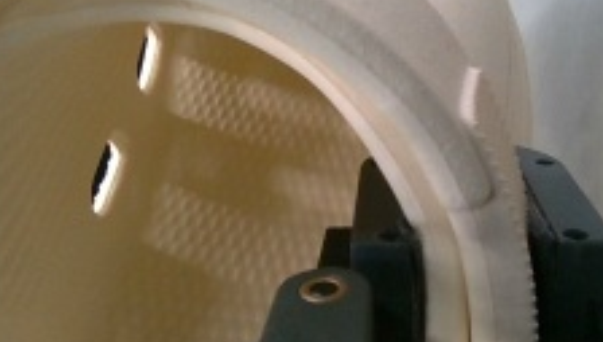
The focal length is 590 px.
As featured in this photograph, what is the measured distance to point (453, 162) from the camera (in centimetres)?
6.7

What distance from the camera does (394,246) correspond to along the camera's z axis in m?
0.07

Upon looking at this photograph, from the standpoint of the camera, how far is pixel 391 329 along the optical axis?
3.06 inches

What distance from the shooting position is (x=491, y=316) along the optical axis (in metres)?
0.07

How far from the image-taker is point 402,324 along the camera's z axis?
0.253 feet
